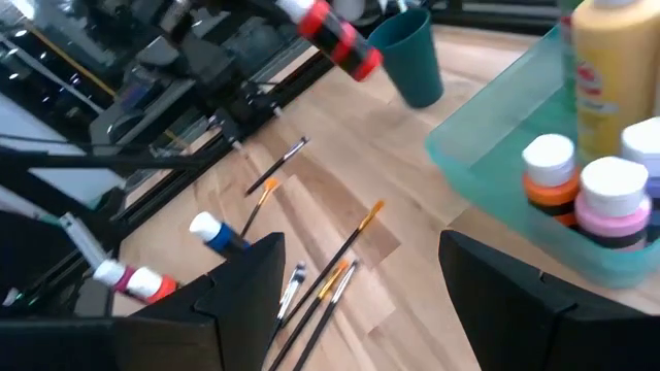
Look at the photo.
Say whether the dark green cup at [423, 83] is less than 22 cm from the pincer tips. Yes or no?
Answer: No
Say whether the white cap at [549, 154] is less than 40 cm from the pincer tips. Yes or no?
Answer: Yes
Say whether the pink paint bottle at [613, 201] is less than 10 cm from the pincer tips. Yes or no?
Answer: No
